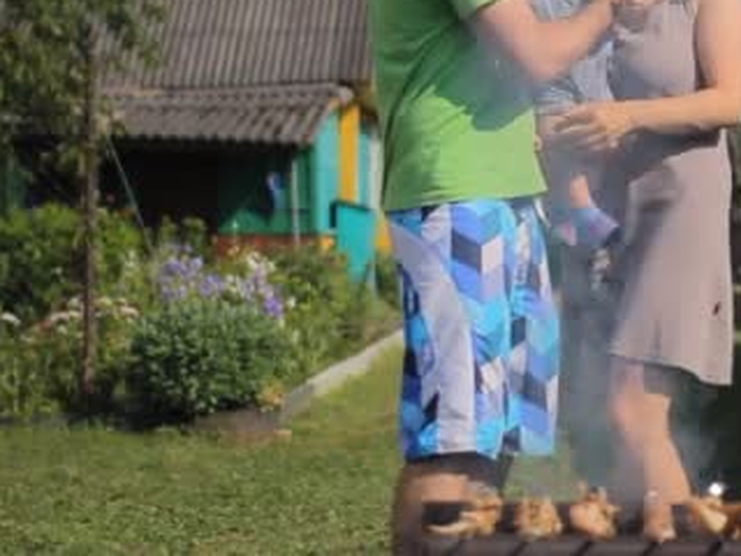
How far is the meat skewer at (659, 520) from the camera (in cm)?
267.0
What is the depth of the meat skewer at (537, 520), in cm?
268.4
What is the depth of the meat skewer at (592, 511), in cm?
269.7
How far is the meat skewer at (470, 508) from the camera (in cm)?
265.6
